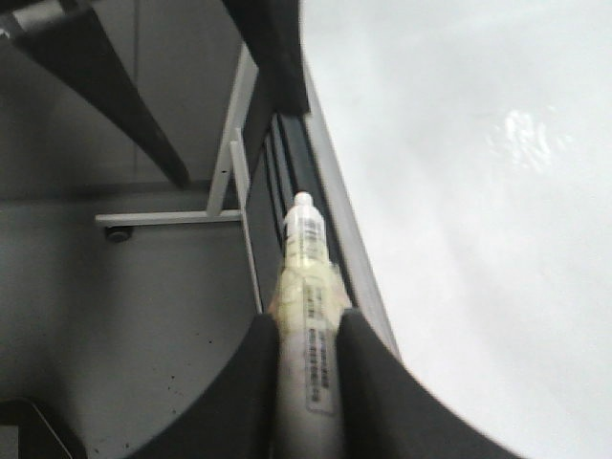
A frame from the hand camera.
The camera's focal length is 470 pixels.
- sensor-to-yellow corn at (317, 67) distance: not in frame
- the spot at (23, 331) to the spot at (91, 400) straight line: 22 cm
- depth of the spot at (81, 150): 107 cm
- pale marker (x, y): (306, 239)
